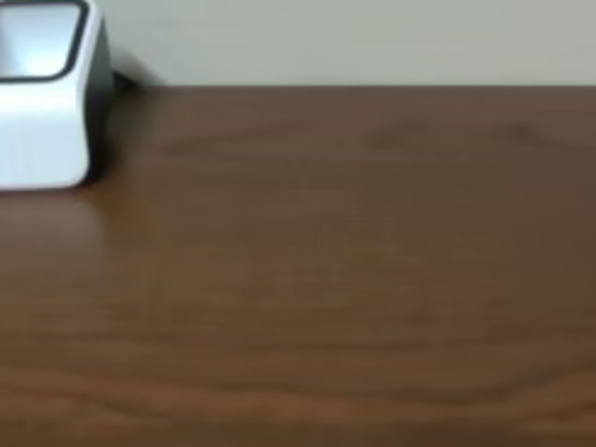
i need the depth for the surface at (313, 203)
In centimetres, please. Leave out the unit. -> 46.9
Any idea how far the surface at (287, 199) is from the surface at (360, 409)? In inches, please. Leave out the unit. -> 6.9
